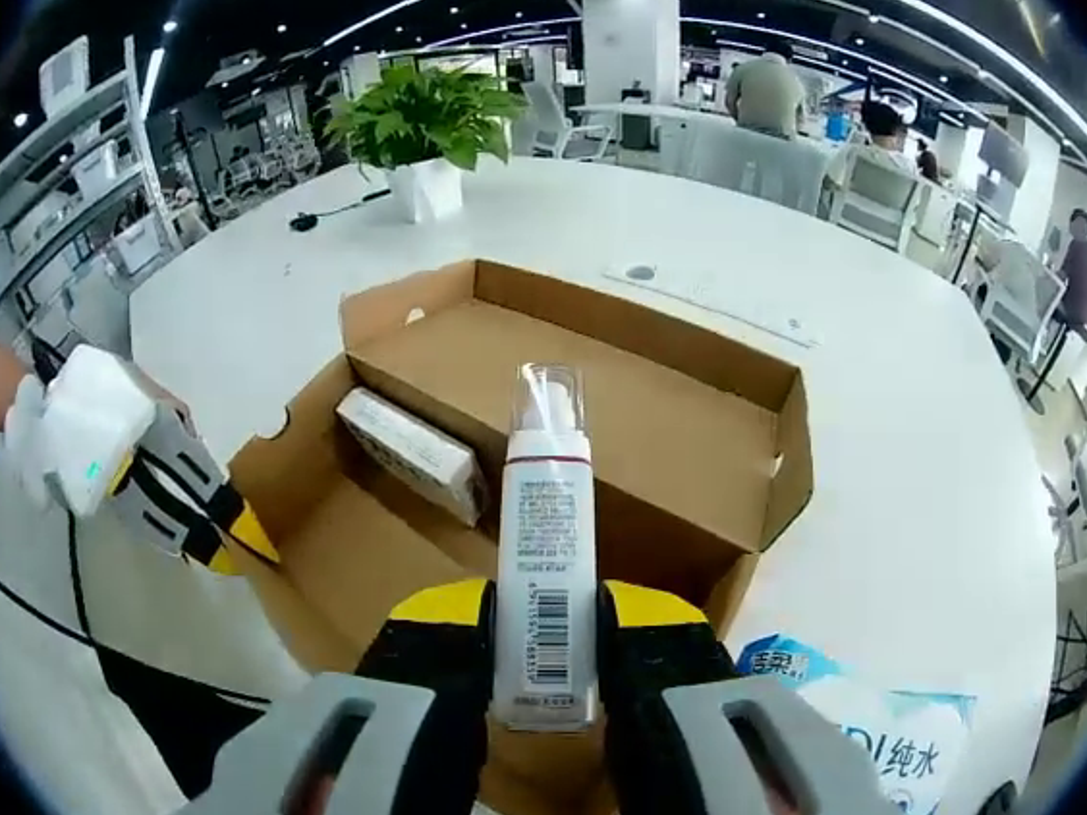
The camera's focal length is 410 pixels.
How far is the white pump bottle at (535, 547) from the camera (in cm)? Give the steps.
Actual span ~ 2.5 cm
Endpoints: (498, 546), (595, 550)
Span in the image = sqrt((595 - 498)**2 + (550 - 546)**2) = 97 px
Distance = focal length * actual span / span in the image = 410 * 2.5 / 97 = 10.6 cm
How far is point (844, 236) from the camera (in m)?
0.659
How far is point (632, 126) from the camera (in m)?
3.722
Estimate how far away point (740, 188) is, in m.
0.996
